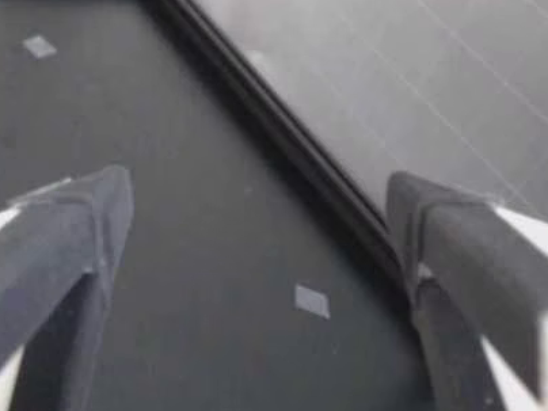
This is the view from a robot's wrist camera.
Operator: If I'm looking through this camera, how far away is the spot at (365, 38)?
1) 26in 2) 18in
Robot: 1
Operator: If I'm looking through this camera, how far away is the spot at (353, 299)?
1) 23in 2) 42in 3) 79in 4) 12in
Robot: 1
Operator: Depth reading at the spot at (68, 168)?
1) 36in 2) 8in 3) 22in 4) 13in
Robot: 3
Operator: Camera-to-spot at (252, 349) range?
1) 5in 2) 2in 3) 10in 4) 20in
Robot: 4
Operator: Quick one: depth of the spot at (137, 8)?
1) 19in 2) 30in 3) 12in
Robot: 2
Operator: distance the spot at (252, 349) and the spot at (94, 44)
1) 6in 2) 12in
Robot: 2
